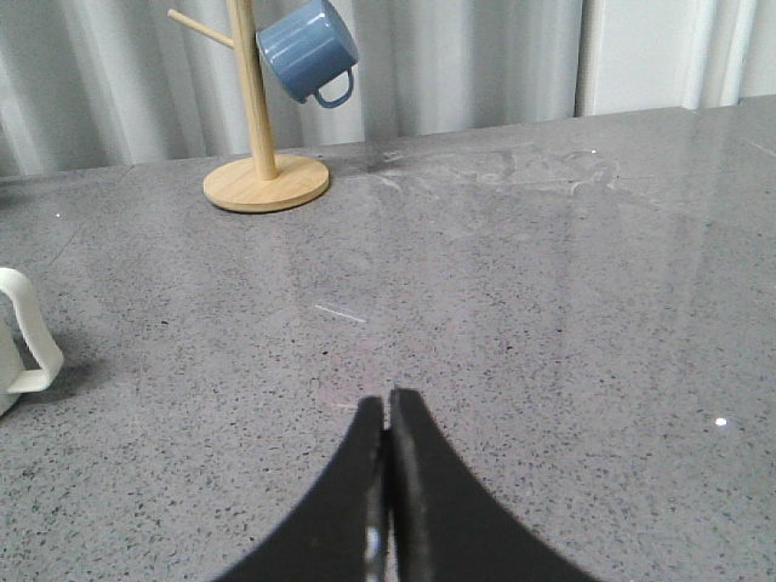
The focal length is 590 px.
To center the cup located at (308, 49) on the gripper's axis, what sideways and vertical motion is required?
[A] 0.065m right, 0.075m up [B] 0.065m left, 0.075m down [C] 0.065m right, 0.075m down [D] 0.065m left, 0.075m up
D
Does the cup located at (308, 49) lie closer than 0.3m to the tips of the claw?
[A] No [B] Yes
A
